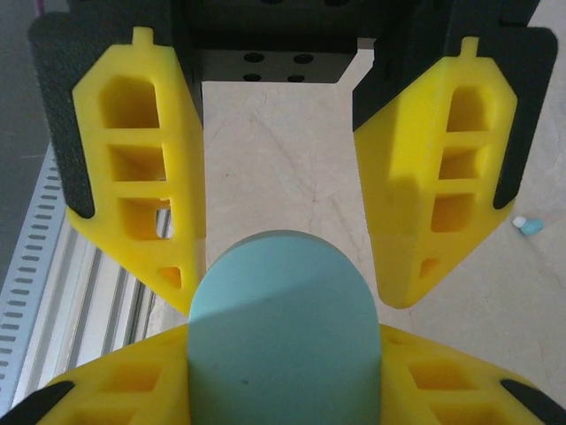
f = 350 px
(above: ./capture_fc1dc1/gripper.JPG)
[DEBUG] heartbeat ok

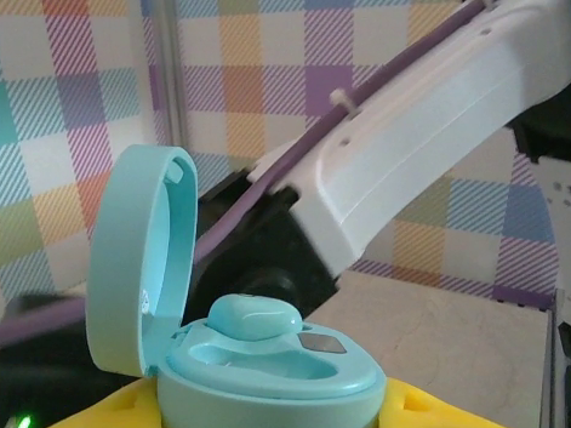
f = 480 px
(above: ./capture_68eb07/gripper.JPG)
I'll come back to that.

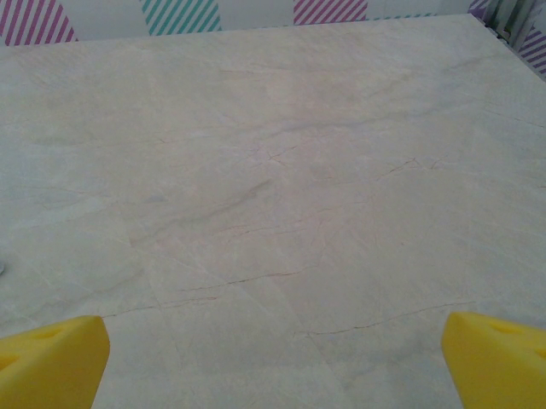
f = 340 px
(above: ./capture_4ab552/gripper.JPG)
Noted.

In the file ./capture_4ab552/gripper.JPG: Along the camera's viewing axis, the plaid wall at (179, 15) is 39 centimeters out.
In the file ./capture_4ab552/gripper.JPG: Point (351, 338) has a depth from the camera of 16 centimeters.
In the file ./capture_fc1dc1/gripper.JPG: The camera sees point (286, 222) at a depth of 36 centimeters.
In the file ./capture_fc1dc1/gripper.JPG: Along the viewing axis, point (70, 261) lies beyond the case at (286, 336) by 28 centimeters.
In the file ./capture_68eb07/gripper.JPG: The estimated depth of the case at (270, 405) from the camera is 6 centimeters.
